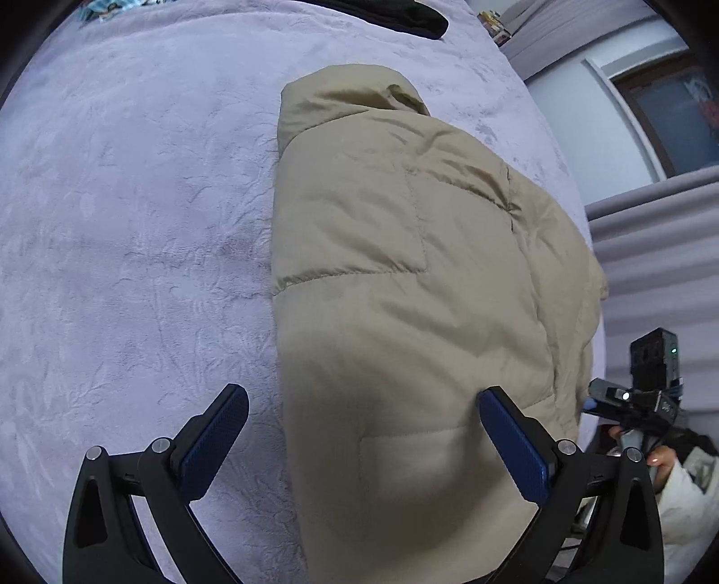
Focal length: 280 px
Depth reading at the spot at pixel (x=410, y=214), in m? 0.129
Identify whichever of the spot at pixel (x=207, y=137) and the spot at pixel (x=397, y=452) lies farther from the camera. spot at pixel (x=207, y=137)
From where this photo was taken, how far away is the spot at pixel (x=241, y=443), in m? 0.174
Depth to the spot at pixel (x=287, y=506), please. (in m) 0.173
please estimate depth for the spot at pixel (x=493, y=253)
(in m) 0.133
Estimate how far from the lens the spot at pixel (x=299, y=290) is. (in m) 0.137
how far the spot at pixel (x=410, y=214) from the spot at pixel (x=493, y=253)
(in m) 0.049
